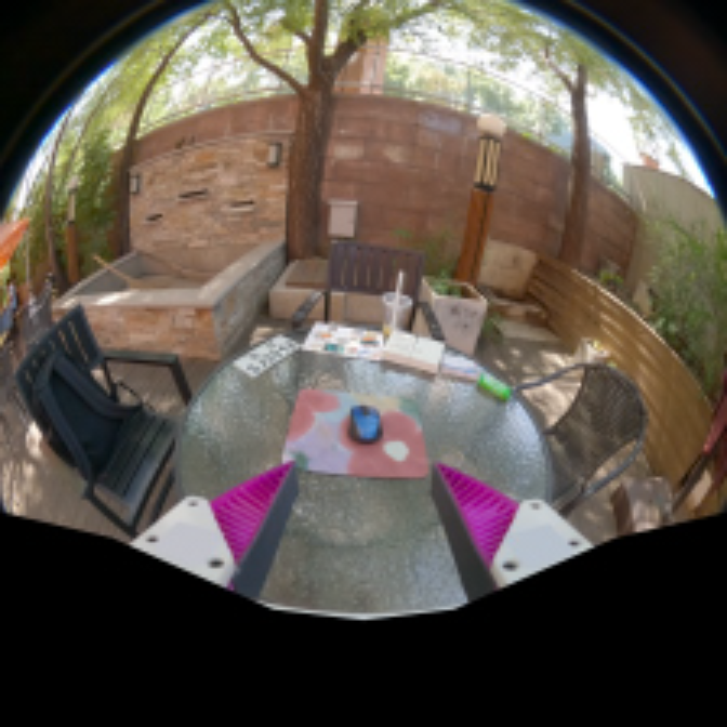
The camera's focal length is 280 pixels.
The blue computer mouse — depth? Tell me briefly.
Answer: Maybe 514 mm.
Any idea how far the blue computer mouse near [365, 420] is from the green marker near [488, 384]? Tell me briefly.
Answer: Best guess: 354 mm.
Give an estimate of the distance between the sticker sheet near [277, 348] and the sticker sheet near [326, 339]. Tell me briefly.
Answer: approx 142 mm
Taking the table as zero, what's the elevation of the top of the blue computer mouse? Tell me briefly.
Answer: Its top is 36 mm up.
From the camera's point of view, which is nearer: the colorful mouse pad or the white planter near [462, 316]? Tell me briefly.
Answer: The colorful mouse pad is nearer the lens.
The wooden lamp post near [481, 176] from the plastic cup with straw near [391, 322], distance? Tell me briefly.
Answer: ~1942 mm
